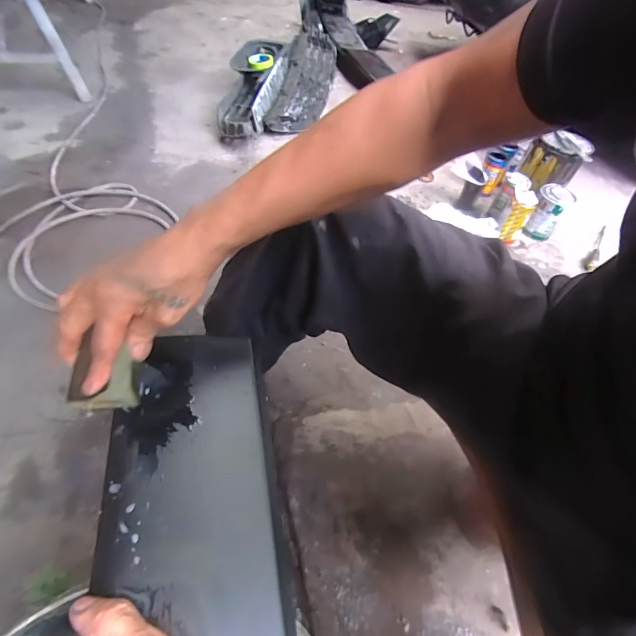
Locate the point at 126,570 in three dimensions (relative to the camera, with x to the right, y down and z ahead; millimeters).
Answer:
(-134, 177, 264)

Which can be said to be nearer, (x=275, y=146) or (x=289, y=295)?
(x=289, y=295)

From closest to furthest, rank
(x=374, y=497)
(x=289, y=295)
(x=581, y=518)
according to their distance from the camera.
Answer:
(x=581, y=518), (x=289, y=295), (x=374, y=497)

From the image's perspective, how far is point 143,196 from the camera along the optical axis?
1.09 meters

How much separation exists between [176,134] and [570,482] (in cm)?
154.0

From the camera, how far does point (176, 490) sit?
12.06 inches

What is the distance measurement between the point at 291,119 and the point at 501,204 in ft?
2.67

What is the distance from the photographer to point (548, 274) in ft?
3.34

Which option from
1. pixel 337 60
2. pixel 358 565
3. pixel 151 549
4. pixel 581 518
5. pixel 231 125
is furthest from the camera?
pixel 337 60

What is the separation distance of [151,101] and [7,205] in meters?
0.74

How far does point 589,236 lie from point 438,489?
105.8 centimetres

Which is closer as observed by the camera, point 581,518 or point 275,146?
point 581,518

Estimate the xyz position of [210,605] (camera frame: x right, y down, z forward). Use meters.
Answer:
(-0.076, 0.203, 0.265)

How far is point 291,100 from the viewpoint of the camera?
148.9 cm

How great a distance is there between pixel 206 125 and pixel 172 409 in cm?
138.3

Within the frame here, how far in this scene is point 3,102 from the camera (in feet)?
4.73

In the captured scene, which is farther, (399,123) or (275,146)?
(275,146)

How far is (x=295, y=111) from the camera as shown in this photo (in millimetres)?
1444

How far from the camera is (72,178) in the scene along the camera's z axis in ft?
3.85

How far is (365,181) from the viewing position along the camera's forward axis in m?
0.32

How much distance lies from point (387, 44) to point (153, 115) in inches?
49.22

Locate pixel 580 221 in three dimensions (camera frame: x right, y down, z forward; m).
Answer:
(0.847, -0.311, 1.215)

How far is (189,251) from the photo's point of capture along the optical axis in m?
0.31
